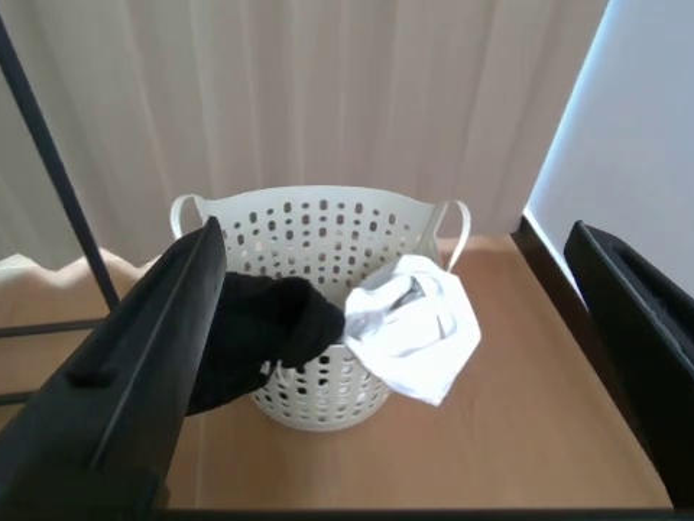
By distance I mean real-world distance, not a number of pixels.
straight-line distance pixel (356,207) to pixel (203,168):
348 mm
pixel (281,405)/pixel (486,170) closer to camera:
pixel (281,405)
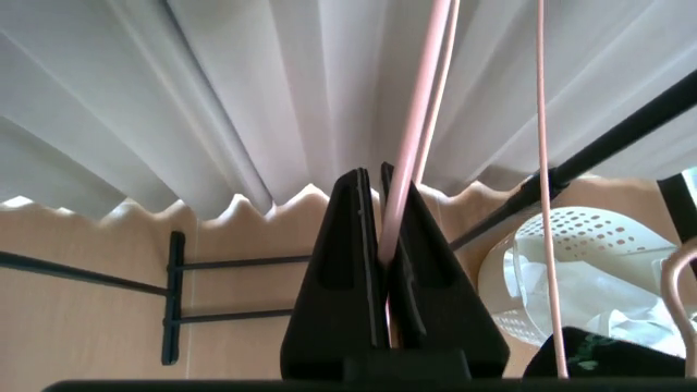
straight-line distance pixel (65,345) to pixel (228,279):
509 mm
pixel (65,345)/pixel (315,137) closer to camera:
pixel (315,137)
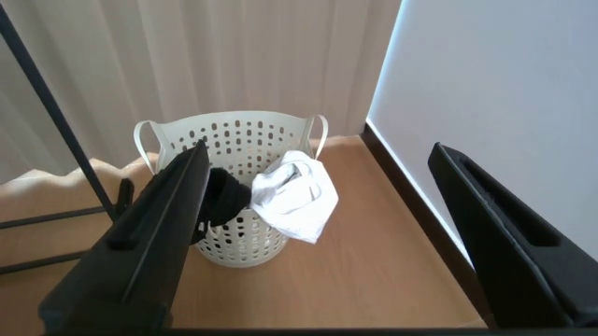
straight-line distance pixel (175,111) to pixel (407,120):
808 mm
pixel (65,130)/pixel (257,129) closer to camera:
pixel (65,130)
